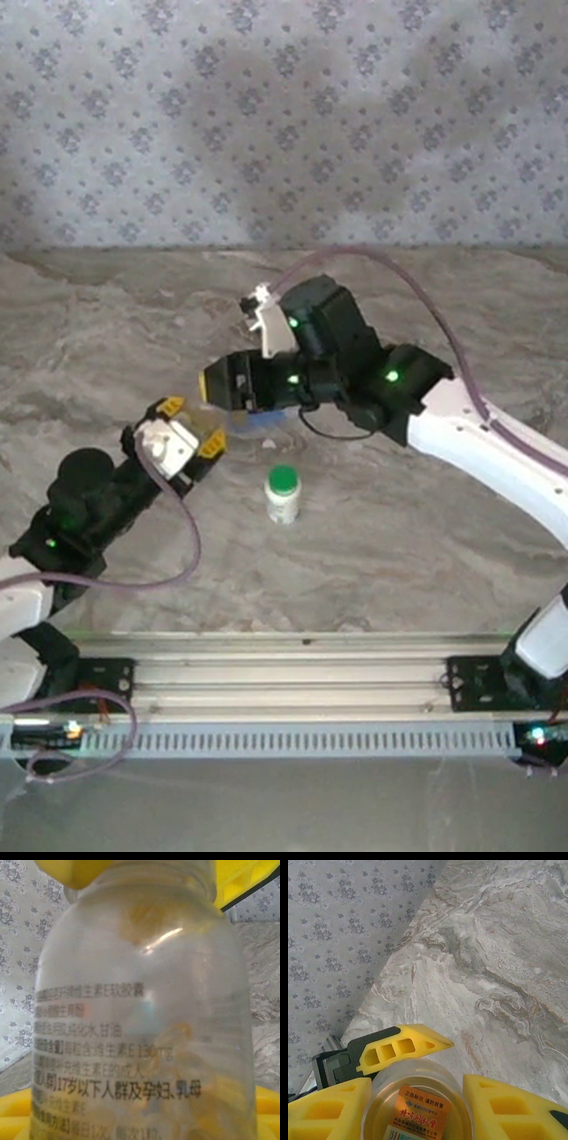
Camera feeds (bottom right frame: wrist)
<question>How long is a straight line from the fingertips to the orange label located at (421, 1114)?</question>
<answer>1.9 centimetres.</answer>
